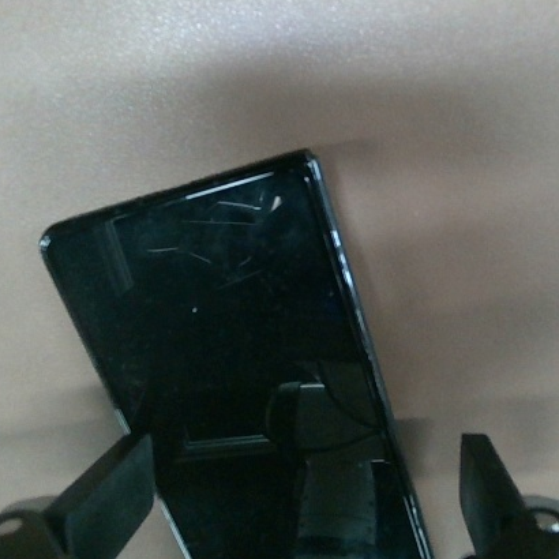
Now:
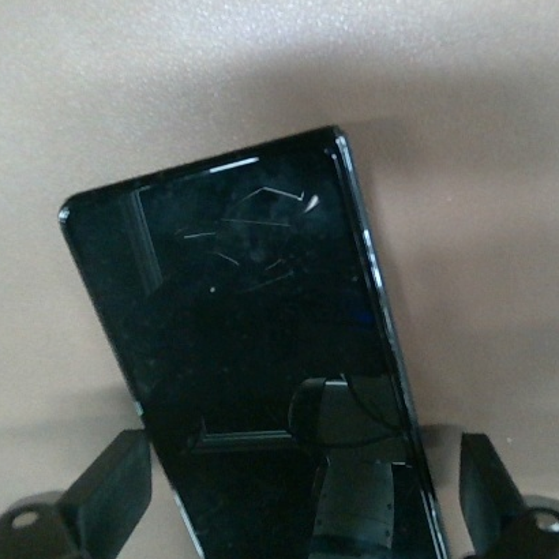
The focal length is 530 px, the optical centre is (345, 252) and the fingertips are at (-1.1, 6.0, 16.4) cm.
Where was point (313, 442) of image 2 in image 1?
[292, 447]
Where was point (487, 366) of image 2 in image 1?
[457, 354]
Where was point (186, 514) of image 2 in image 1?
[174, 525]
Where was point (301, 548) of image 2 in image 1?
[287, 550]
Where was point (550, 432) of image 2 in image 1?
[521, 415]
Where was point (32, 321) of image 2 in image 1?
[8, 331]
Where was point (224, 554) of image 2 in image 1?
out of view
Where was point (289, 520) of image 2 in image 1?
[273, 521]
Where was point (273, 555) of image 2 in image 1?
[262, 556]
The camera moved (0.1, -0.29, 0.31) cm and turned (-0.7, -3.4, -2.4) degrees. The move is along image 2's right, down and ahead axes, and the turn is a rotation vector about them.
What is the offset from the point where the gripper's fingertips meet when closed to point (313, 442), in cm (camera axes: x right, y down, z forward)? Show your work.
Same point in image 1: (292, 447)
Lens distortion: small
With the camera's turn undone = (292, 447) rotated by (0.7, 3.4, 2.4) degrees = (316, 437)
Parallax in y = 437 - 442 = -5 px, too small to triangulate
Depth ≈ 13.7 cm
Right of the camera = (x - centre x) × depth / focal length = (313 - 345) × 13.7 / 530 = -0.8 cm
Down from the camera = (y - centre y) × depth / focal length = (442 - 252) × 13.7 / 530 = 4.9 cm
Offset = (right, down, depth) - fingertips = (-0.8, 4.9, 13.7) - (-1.1, 6.0, 16.4) = (0.3, -1.1, -2.7) cm
Between the fingers? maybe
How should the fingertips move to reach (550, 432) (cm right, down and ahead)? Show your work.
Same point in image 1: (521, 415)
Lens distortion: small
With the camera's turn undone = (521, 415) rotated by (0.7, 3.4, 2.4) degrees = (549, 419)
Parallax in y = 419 - 432 = -13 px
Pixels from centre = 419 - 252 = 167 px
Depth = (focal length × move down - pixels from centre × move ahead) / parallax = (530 × (-0.29) - 167 × 0.31) / (-13) = (-153.7 - 51.77) / (-13) = -205.47 / (-13) = 15.8 cm
Right of the camera = (x - centre x) × depth / focal length = (550 - 345) × 15.8 / 530 = 6.1 cm
Down from the camera = (y - centre y) × depth / focal length = (432 - 252) × 15.8 / 530 = 5.4 cm
Offset = (right, down, depth) - fingertips = (6.1, 5.4, 15.8) - (-1.1, 6.0, 16.4) = (7.2, -0.6, -0.6) cm
Between the fingers? no
